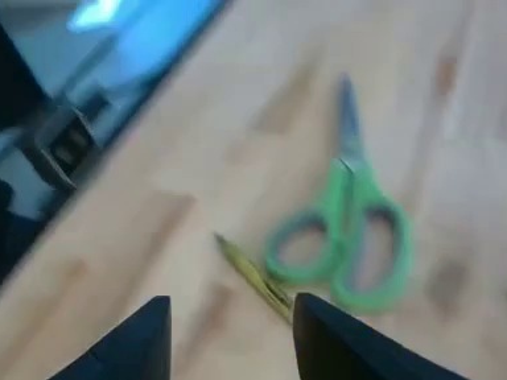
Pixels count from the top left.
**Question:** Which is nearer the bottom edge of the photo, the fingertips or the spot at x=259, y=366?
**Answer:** the spot at x=259, y=366

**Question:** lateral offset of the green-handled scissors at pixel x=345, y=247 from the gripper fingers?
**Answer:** right: 7.2 cm

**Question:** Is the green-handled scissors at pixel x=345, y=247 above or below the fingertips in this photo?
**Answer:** above

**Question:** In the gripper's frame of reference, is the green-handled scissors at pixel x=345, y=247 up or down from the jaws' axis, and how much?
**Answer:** down: 3.1 cm

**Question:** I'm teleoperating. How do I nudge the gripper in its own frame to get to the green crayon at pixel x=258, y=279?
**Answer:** right: 2.5 cm; down: 4.7 cm; forward: 11.5 cm

